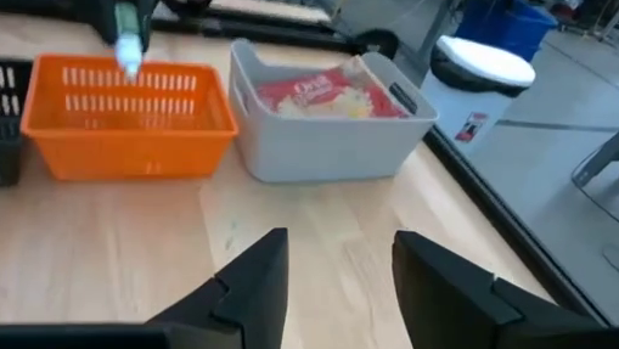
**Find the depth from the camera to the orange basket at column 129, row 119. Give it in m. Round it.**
The camera is 0.37 meters from the orange basket at column 129, row 119.

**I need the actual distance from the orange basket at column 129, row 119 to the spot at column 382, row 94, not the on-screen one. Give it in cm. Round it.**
Looks like 26 centimeters.

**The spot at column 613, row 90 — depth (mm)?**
That's 3904 millimeters.

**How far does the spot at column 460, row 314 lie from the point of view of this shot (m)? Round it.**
Roughly 0.07 meters.

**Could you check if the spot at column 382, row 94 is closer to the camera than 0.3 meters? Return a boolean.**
False

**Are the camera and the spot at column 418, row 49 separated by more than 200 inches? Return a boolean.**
False

